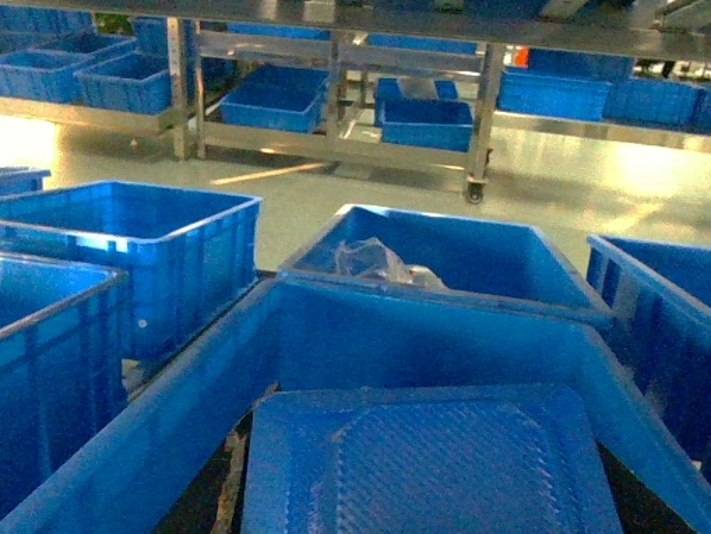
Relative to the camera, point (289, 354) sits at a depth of 23 in.
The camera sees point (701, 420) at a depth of 22 in.
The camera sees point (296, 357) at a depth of 23 in.
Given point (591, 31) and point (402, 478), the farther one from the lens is point (591, 31).
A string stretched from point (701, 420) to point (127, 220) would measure 39 in.
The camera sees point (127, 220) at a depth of 43 in.
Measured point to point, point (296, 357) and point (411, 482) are 21 in apart.
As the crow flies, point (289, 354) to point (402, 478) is 21 in.
